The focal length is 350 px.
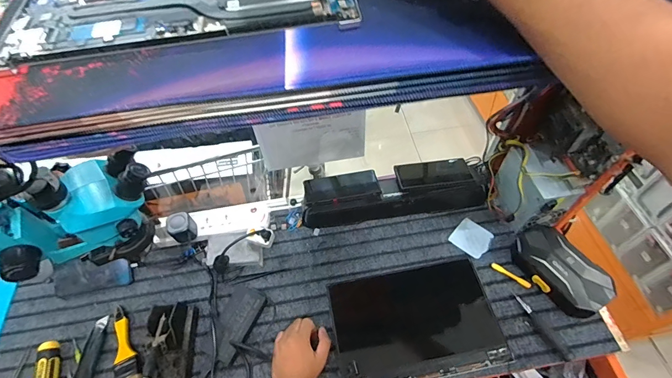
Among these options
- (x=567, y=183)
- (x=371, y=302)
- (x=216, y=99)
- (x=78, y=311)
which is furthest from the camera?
(x=371, y=302)

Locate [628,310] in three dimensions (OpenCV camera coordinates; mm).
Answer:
(979, 406, 1164)

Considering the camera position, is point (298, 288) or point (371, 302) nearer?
point (298, 288)

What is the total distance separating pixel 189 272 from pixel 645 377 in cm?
171.0

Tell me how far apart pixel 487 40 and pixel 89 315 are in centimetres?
89.3

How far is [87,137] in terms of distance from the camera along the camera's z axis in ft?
1.03

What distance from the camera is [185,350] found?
0.67 metres

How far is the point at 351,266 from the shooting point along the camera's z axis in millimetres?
778

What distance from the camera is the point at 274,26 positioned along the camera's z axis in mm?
311

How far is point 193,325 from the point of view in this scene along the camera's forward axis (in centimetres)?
71.3

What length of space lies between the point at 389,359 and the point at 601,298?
78.0 centimetres

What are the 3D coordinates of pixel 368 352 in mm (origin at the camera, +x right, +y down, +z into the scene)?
(113, 570, 1215)

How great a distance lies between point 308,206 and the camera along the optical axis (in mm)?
778

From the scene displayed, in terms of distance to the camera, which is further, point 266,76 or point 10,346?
point 10,346

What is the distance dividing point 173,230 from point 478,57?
0.70 m

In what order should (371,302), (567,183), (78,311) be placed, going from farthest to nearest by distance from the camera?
(371,302), (78,311), (567,183)

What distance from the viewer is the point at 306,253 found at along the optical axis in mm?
800

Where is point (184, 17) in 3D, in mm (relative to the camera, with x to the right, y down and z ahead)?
(-138, -156, 317)

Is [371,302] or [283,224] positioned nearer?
[283,224]

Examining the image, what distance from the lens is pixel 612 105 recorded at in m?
0.26

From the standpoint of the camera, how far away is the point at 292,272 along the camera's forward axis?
2.553 ft

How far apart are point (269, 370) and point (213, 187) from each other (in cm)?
45.1

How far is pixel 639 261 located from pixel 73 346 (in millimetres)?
1600
